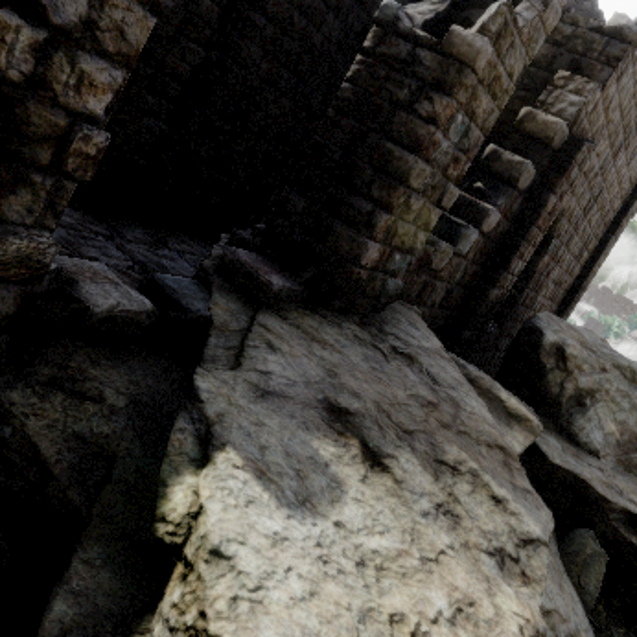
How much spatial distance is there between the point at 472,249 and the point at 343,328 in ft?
14.2

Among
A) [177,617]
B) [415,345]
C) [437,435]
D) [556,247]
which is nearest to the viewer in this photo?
[177,617]

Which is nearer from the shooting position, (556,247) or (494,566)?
(494,566)

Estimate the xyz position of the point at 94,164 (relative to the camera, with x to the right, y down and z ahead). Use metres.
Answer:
(-1.23, -0.86, 3.35)

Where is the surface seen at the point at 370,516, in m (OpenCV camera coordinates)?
(0.33, 1.20, 3.63)

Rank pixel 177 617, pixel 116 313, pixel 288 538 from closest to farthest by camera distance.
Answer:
pixel 177 617, pixel 288 538, pixel 116 313

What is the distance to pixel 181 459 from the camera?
10.7ft

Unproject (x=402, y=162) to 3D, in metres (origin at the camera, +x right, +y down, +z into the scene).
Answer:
(0.88, -1.62, 6.00)

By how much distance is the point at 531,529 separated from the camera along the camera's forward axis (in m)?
4.38

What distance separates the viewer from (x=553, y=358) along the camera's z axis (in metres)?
10.8

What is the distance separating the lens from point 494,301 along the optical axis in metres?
11.2

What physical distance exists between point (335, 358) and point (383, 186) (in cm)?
197

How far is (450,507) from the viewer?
427 cm

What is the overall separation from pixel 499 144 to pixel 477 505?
859cm

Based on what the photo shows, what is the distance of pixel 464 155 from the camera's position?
6.71 meters

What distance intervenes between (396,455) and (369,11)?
1078 cm

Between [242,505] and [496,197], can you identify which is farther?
[496,197]

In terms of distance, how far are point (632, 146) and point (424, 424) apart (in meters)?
13.4

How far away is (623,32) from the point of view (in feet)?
32.9

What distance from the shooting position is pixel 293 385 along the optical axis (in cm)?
459

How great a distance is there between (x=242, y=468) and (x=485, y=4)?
6.19 metres

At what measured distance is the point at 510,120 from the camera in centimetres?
1106

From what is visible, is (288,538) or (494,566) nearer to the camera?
(288,538)
